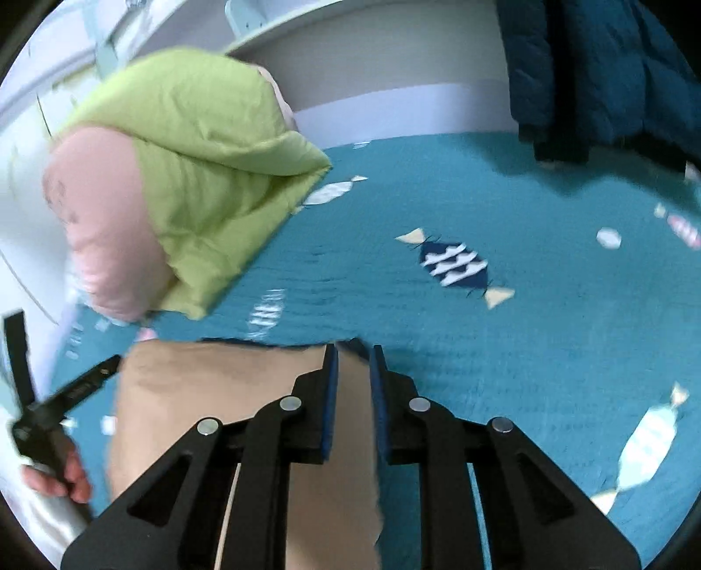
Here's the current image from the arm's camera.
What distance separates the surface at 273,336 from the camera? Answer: 0.327 meters
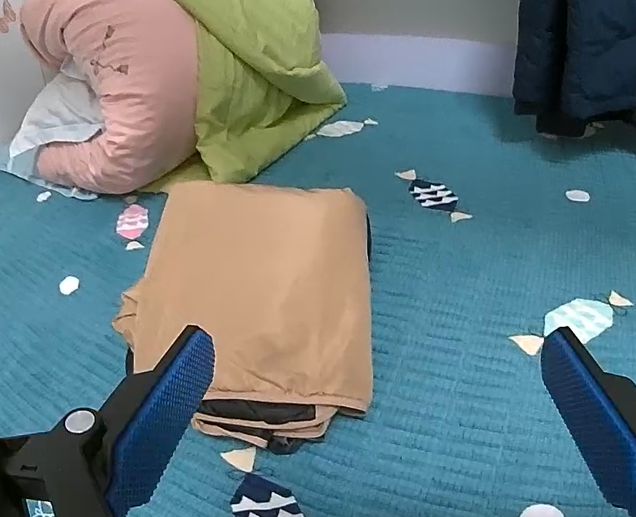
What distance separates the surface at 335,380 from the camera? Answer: 0.396 meters
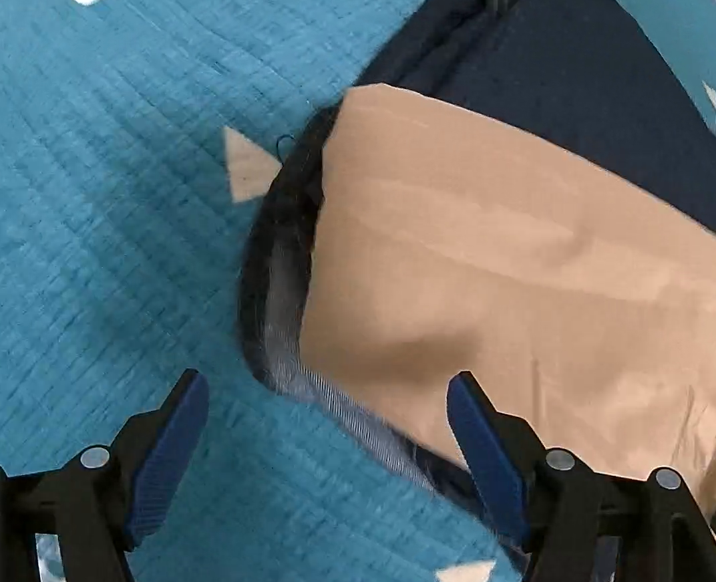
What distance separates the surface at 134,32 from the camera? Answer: 0.150 meters
